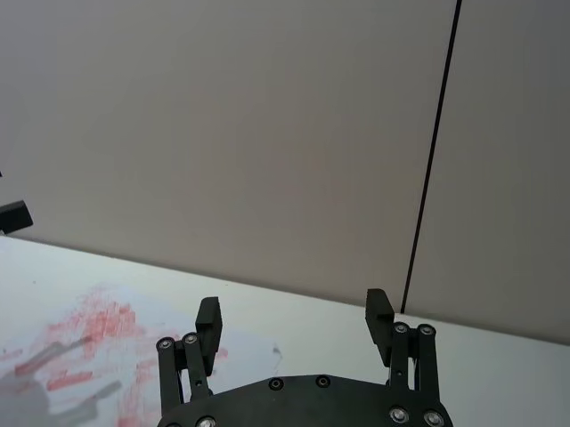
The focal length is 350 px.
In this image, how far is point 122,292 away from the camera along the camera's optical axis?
0.47 m

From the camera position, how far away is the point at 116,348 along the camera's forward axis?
38.6 cm

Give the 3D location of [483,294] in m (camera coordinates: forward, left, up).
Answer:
(0.439, -0.248, -0.102)

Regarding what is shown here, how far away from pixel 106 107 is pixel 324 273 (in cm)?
38.2

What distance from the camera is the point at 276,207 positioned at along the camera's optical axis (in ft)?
1.54

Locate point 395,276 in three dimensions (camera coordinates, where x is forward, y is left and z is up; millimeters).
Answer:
(464, -145, -83)

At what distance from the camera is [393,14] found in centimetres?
34.4

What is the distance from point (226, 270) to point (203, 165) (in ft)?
0.53

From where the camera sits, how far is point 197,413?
0.336 ft

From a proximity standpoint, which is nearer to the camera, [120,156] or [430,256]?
[430,256]

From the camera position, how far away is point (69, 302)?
44.5 cm

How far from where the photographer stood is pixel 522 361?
1.301ft

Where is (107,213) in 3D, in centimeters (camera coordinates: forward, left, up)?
(54.6, 28.2, -0.1)

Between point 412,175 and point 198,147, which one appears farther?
point 198,147

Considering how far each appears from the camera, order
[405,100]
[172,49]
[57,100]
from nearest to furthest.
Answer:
[405,100] < [172,49] < [57,100]

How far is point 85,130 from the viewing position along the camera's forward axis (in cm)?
50.3

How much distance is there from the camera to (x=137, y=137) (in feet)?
1.60

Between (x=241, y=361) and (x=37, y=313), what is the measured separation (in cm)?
26.4

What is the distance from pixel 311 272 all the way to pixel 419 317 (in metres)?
0.16

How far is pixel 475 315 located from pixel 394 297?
0.10 meters

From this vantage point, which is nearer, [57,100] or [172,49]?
[172,49]

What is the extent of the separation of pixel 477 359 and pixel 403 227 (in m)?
0.17

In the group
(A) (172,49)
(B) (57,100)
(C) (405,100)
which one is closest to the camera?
(C) (405,100)
